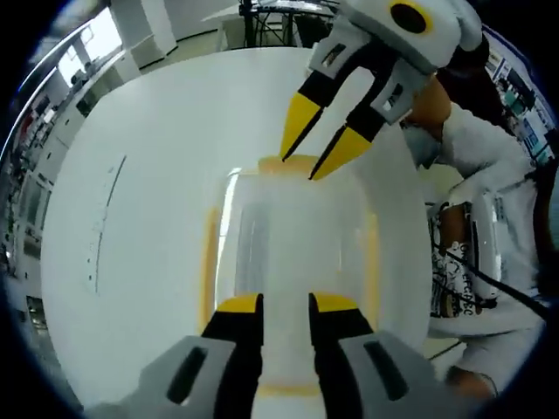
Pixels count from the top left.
Query: What's the as-the-crow-flies distance from the surface at [398, 252] to the surface at [210, 149]?
Result: 309 mm.
Query: Which object lies further away from the lens, the surface at [376, 168] or the surface at [226, 61]?
Result: The surface at [226, 61].
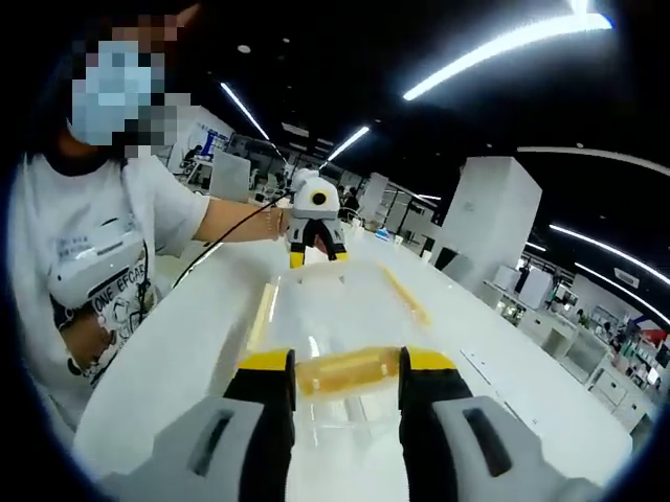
Query: What's the as-the-crow-flies distance from the surface at [381, 76] to the surface at [470, 84]?
Result: 1189 mm.
Query: Which object lies further away from the lens, the surface at [371, 255] or the surface at [355, 174]?
Result: The surface at [355, 174].
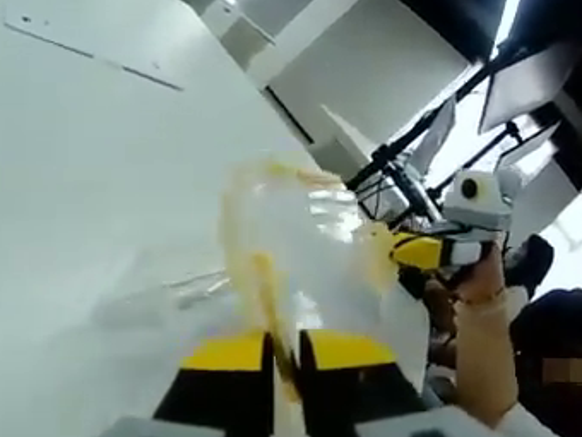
Query: What's the as-the-crow-flies distance from the surface at [370, 98] to the surface at [319, 65]?
Result: 919 mm.
Query: Which object lies further away from the lens, the surface at [259, 4] or the surface at [141, 72]?
Result: The surface at [259, 4].
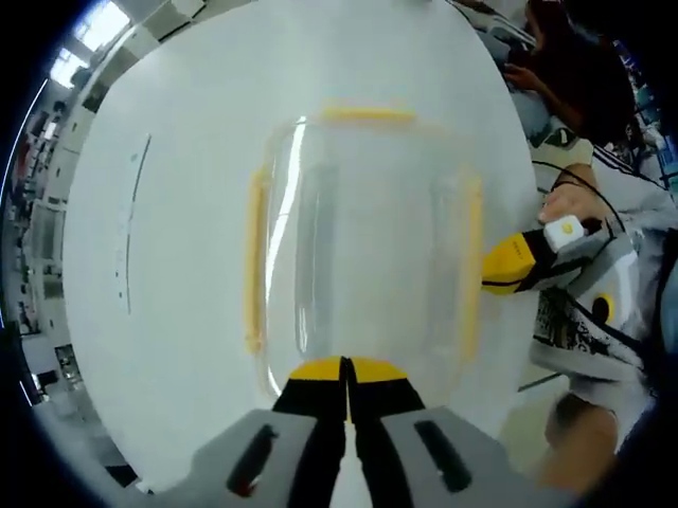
Query: What's the as-the-crow-flies distance from the surface at [482, 327] to the surface at [296, 358]?
Result: 184 mm.
